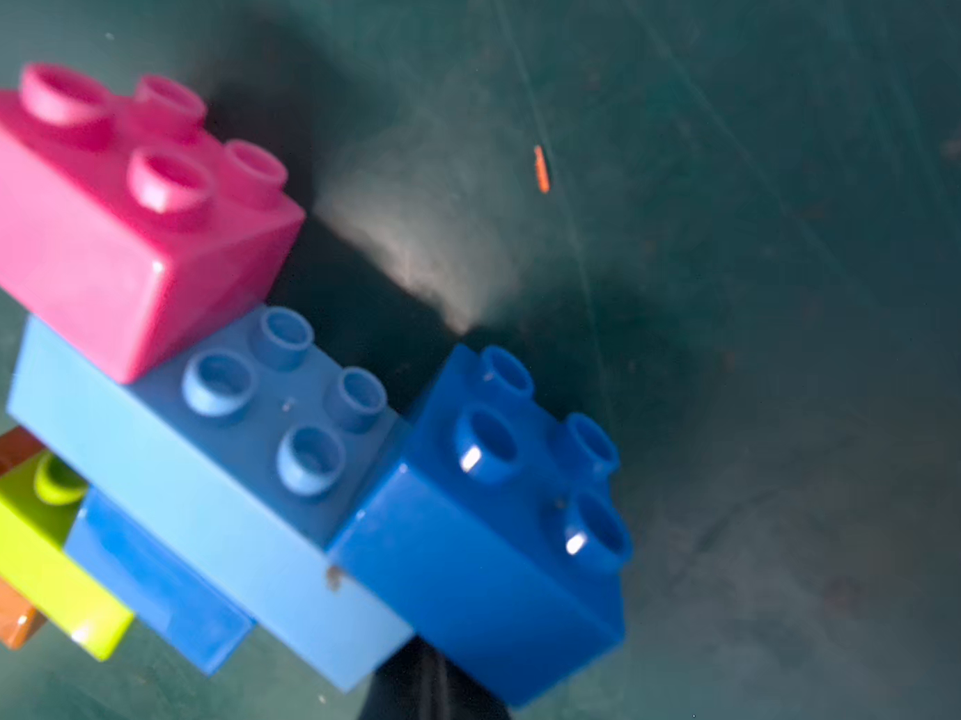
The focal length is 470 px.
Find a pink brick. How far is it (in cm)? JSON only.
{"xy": [132, 226], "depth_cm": 5.2}
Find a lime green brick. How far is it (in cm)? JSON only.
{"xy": [30, 504], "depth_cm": 7.9}
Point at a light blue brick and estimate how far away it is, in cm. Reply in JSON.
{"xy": [207, 478], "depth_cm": 6.0}
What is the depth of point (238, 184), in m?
0.07
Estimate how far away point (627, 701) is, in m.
0.10
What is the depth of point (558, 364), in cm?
7.8
